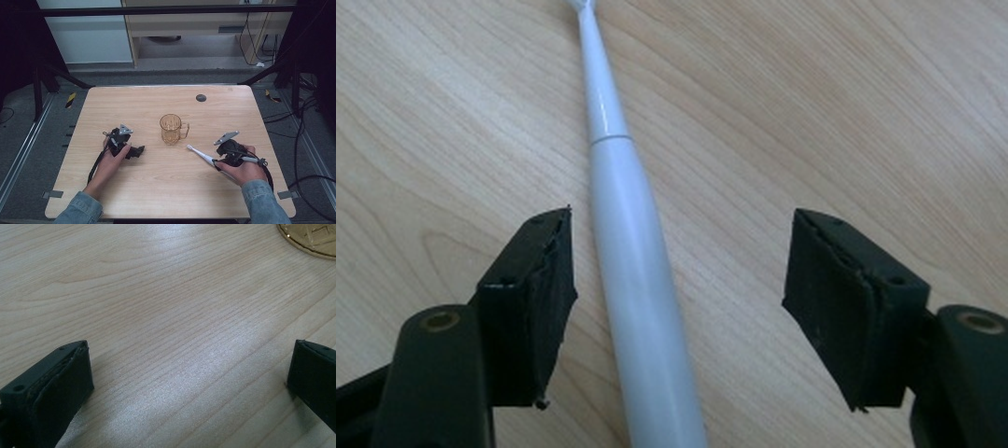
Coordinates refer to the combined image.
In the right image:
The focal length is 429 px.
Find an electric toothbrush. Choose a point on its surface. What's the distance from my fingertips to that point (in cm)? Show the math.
Where the fingertips would meet: pixel (679, 236), depth ~ 11.2 cm
Electric toothbrush: pixel (633, 272), depth ~ 14.8 cm
Forward = object depth - fingertip depth = 14.8 - 11.2 = 3.6 cm
Right of the fingertips ~ -1.3 cm
Down from the fingertips ~ 1.4 cm
Distance = sqrt(forward**2 + right**2 + down**2) = sqrt(3.6**2 + (-1.3)**2 + 1.4**2) = 4.1 cm
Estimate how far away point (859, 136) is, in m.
0.191
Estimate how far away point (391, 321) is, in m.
0.149
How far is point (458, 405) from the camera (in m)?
0.052
